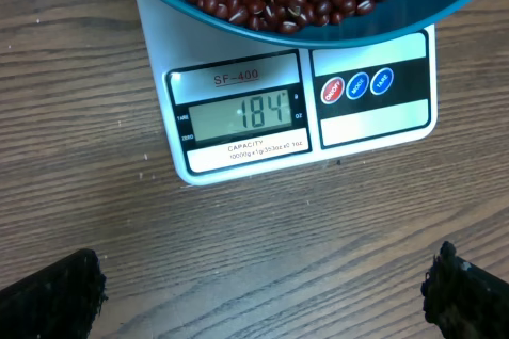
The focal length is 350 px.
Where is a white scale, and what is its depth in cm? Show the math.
Location: (274, 108)
Opposite edges: (157, 88), (434, 31)
Size in the image = √((434 − 157)² + (88 − 31)²) = 283 px
Physical size ≈ 15.2 cm
Distance = focal length × physical size / size in the image = 350 × 15.2 / 283 = 18.8 cm
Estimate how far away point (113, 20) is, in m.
0.18
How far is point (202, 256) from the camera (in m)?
0.21
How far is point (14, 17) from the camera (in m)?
0.18
